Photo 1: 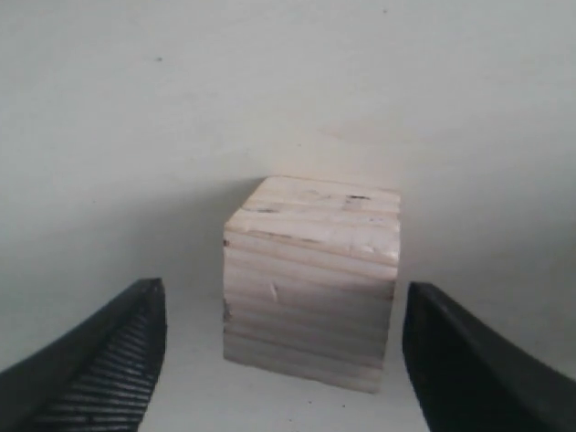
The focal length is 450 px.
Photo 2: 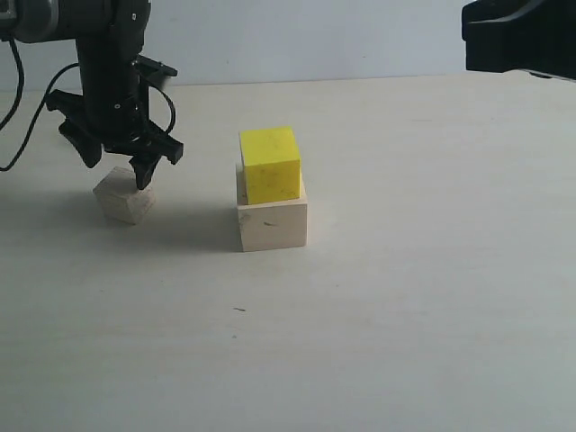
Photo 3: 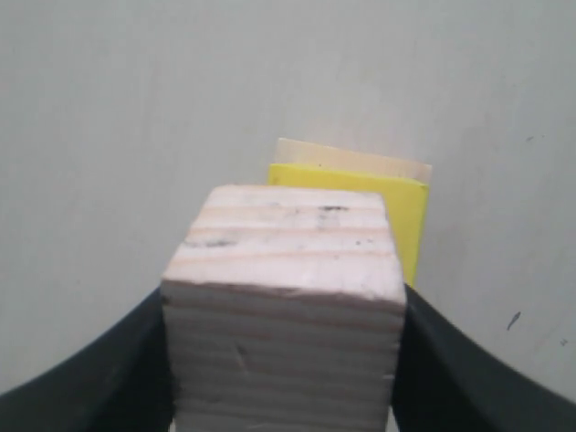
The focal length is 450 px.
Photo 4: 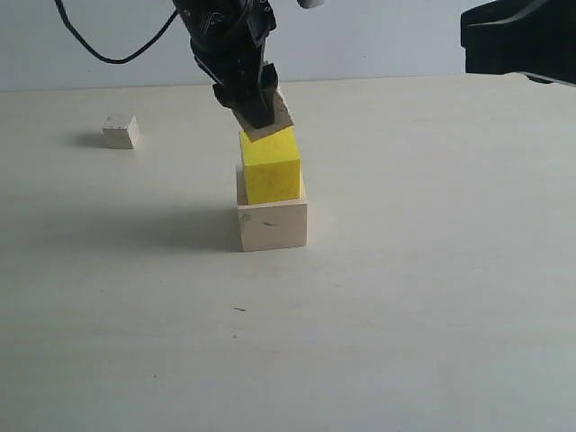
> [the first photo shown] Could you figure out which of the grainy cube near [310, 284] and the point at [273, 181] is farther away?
The farther one is the point at [273, 181].
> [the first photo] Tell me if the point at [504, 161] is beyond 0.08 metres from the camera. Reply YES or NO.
YES
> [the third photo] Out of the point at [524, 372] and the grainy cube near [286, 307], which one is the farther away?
The point at [524, 372] is the farther one.
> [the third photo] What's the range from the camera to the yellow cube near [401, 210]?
The depth is 0.165 metres.
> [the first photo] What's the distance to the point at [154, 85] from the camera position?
That's 0.174 metres.
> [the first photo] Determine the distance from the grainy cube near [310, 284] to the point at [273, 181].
My estimate is 0.049 metres.
